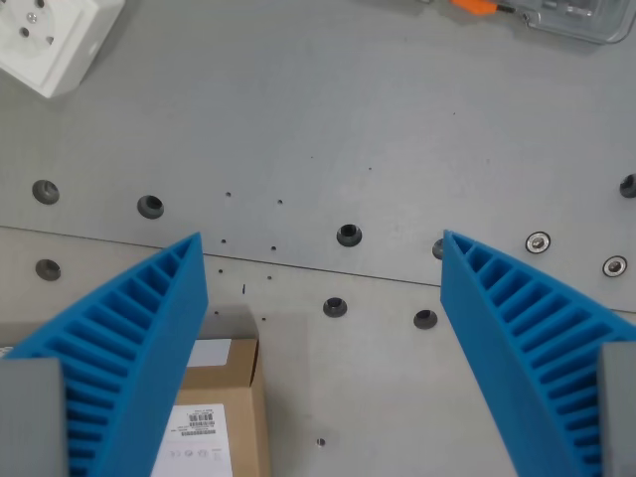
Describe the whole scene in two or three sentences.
Two blue ribbed gripper fingers reach in from the left and right over a grey surface dotted with holes and crossed by a seam. A brown cardboard box with a white label sits at the lower left, and a white power socket is at the upper left. Part of a clear plastic object with an orange piece shows at the top right.
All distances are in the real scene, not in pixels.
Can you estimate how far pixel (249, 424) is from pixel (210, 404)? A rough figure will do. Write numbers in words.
Three centimetres.
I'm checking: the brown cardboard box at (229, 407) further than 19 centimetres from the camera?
Yes.
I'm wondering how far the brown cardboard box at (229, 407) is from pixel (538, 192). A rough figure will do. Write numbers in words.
Twenty-six centimetres.
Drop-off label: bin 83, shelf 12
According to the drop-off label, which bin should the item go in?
The item should go in bin 83.
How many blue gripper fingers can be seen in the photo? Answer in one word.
Two
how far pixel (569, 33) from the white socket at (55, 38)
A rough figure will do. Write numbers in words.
Twenty-nine centimetres.
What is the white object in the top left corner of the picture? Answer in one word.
Socket
